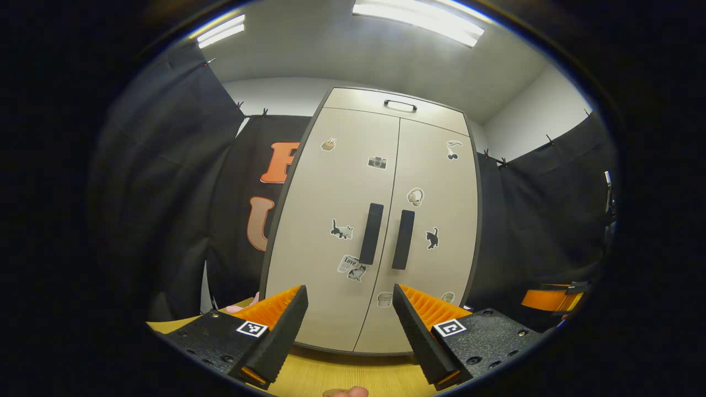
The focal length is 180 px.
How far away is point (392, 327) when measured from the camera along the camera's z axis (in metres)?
0.316

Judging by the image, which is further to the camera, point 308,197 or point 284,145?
point 284,145

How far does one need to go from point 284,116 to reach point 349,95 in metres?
0.723

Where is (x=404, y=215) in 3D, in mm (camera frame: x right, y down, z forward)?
(111, 33, 355)

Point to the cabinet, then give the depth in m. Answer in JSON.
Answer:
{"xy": [375, 220], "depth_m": 0.353}

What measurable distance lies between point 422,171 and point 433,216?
0.132 m

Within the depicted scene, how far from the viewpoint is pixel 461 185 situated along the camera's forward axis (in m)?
0.402

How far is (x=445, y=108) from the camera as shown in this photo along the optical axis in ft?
1.605

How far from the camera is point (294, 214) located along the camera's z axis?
1.283 feet

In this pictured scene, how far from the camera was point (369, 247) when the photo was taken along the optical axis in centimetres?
33.9

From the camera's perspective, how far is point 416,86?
151.7 centimetres

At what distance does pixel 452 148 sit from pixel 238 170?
3.479 ft

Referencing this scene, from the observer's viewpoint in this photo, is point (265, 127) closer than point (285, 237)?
No

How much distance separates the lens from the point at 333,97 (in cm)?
51.2

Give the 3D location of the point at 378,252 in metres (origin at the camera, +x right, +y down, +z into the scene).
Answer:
(0.058, 0.126, 0.365)

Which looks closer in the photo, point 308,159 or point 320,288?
point 320,288

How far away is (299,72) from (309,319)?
248.0 centimetres

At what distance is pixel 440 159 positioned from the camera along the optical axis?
42.5cm
